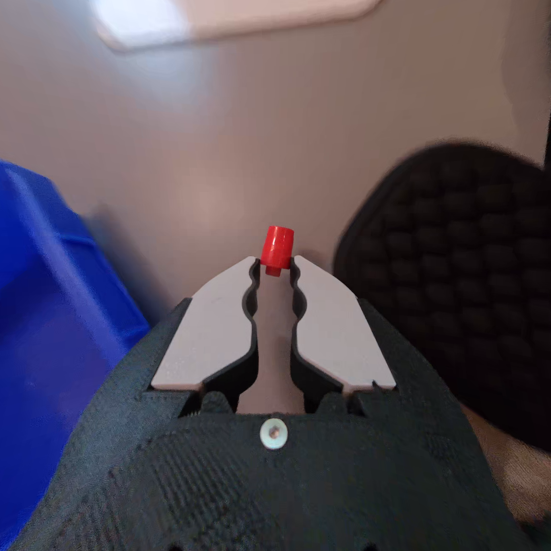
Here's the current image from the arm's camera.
Of the two, the small red marker cap located at [276, 247] and the grey table located at [208, 133], which is closest to the camera? The small red marker cap.
From the camera's point of view, is the spot at [332, 114] more than 100 millimeters away? Yes.
What's the depth to the spot at [519, 205], in mm? About 125 millimeters.
Tell me the distance from the viewpoint to the spot at [282, 256]. Measure in mm. About 131 millimeters.
i need the depth for the spot at [177, 295]
Measure in mm. About 185 millimeters.
